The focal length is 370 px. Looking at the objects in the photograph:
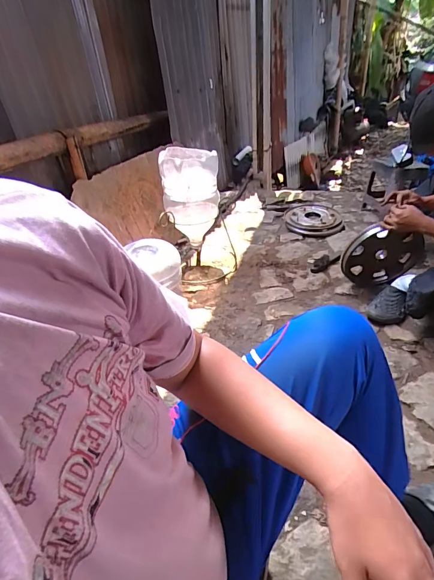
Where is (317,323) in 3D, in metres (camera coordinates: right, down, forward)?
(0.153, 0.051, 0.564)

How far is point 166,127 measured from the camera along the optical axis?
6.620 ft

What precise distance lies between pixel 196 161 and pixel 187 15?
86.5cm

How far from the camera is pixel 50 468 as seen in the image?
0.22 metres

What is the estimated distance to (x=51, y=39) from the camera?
4.281ft

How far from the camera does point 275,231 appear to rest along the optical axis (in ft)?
6.66

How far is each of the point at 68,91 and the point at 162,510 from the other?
1.51 metres

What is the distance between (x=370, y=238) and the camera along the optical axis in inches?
57.23

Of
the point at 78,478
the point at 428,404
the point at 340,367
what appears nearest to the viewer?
the point at 78,478

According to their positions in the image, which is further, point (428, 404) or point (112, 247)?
point (428, 404)

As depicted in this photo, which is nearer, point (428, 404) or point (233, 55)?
point (428, 404)

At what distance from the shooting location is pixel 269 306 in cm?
150.9

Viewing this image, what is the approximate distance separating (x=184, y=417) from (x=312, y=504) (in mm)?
547

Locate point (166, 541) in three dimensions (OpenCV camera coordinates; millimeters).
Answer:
(-41, 207, 305)

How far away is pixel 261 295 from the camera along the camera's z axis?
1.58m

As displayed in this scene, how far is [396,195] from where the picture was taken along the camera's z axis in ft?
4.65

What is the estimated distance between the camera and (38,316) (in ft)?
0.74

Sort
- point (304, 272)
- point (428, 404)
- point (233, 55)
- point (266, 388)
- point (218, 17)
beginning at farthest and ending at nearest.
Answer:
1. point (233, 55)
2. point (218, 17)
3. point (304, 272)
4. point (428, 404)
5. point (266, 388)

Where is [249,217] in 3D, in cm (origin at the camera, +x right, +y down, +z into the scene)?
(19.1, -43.1, 220.8)

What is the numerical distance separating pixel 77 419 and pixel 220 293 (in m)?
1.37

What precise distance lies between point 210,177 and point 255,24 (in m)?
1.19

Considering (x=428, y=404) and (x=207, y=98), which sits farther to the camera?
(x=207, y=98)

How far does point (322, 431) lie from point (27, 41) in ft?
4.77
